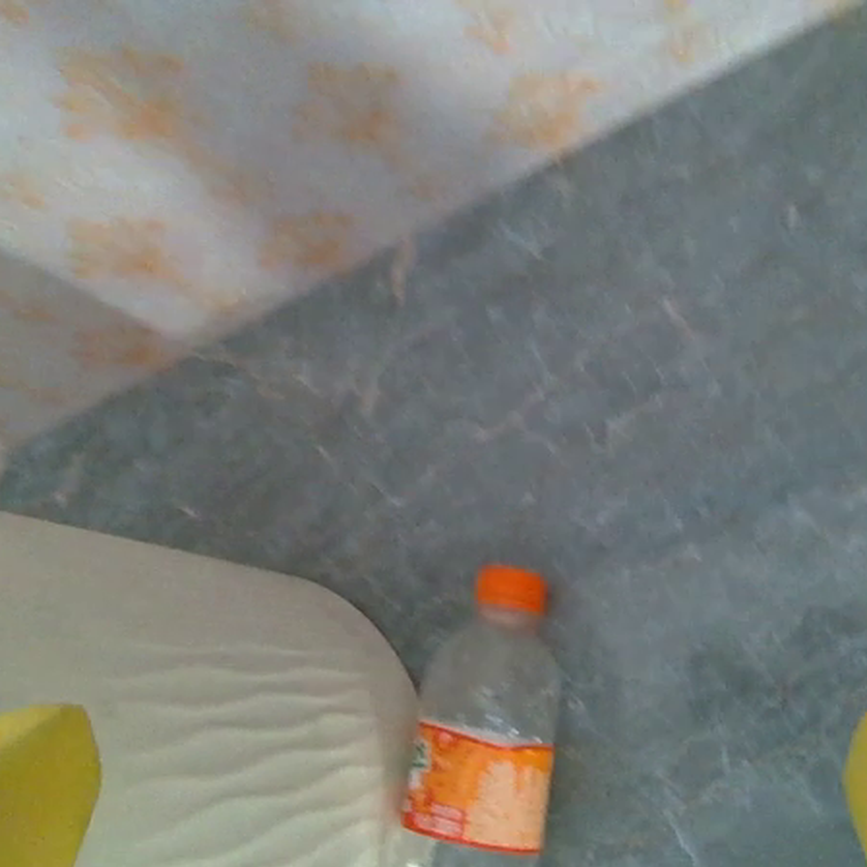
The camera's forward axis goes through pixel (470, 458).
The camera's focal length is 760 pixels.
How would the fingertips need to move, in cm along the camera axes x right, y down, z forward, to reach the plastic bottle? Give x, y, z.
(-0.2, 11.5, 19.7)

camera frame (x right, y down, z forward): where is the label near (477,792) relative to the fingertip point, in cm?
(0.2, 9.6, 20.2)

